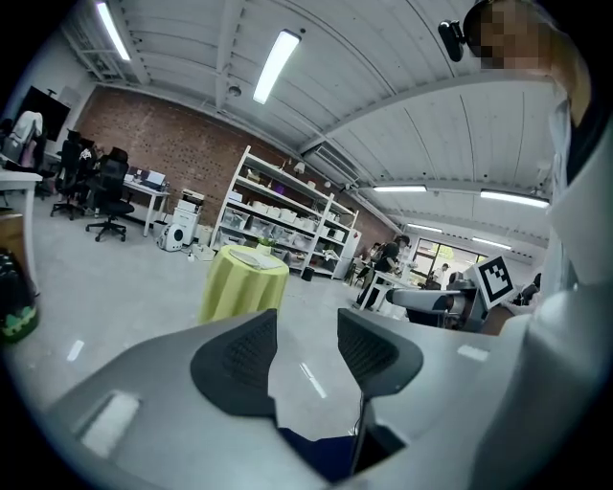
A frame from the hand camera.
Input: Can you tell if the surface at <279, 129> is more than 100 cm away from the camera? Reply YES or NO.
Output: YES
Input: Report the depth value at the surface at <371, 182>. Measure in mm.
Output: 3240 mm
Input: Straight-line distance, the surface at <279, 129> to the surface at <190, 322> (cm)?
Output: 357.9 cm
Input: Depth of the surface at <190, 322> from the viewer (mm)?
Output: 845 mm
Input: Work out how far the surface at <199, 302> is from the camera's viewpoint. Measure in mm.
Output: 1103 mm
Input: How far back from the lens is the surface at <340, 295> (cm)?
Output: 285.6 cm
